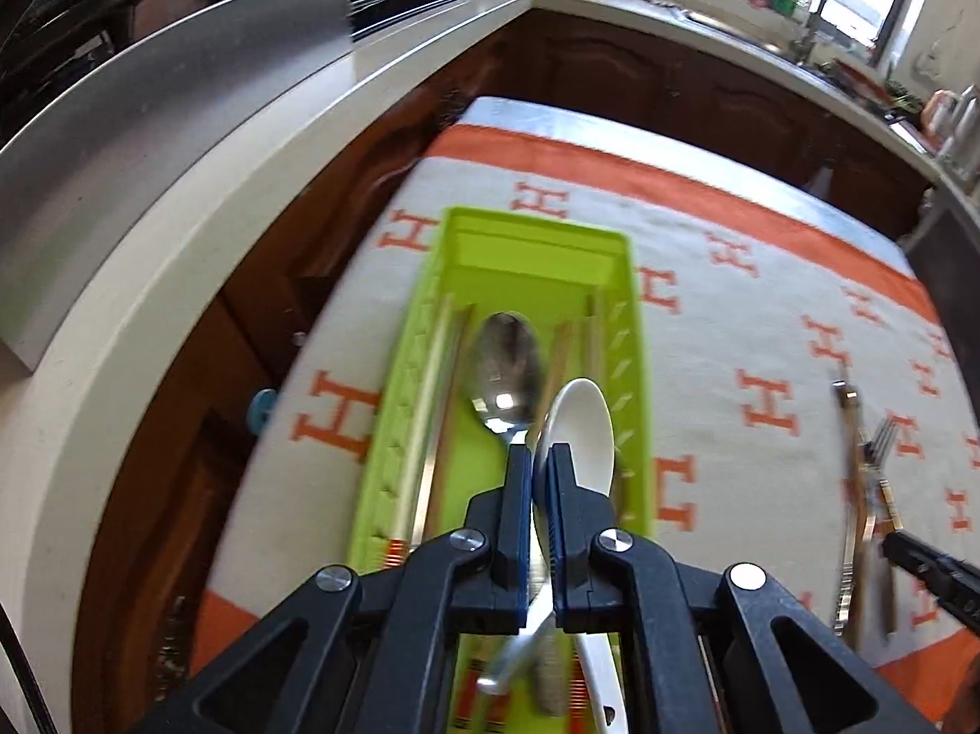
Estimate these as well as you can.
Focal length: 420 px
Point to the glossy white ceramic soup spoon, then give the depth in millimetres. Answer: (579,429), 155 mm
